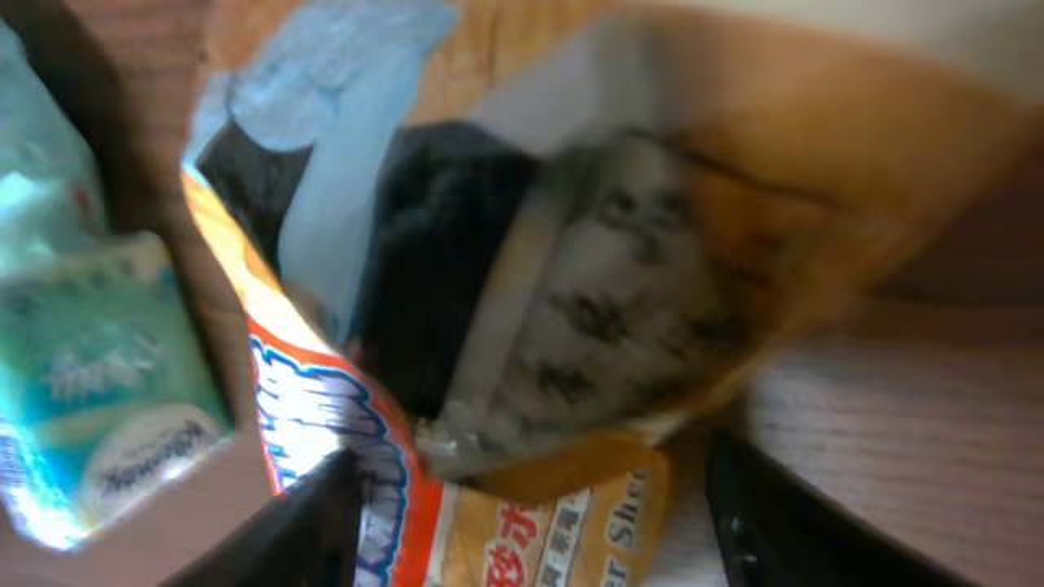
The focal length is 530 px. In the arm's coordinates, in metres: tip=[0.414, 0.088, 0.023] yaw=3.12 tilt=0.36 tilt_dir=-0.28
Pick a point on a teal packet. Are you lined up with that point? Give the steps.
Teal packet: pixel (115, 414)
Spot straight below the gripper: (521, 475)
Error right in the image ≈ -0.121 m
Error up in the image ≈ -0.016 m (as if seen from straight overhead; perspective puts the point's pixel above the landing spot)
Image right, in the arm's axes = (cos(yaw), sin(yaw)) = (cos(3.12), sin(3.12)) = (-1.000, 0.022)
Image up, in the arm's axes = (-sin(yaw), cos(yaw)) = (-0.022, -1.000)
Move = error right × image right + error up × image up = -0.121 × (-1.000, 0.022) + (-0.016) × (-0.022, -1.000) = (0.121, 0.013) m
Target = tip + move = (0.414, 0.088) + (0.121, 0.013) = (0.535, 0.101) m
Length of the move = √(0.121² + 0.013²) = 0.122 m
Lined up (within 0.02 m)? 0.122 ≥ 0.02, so no
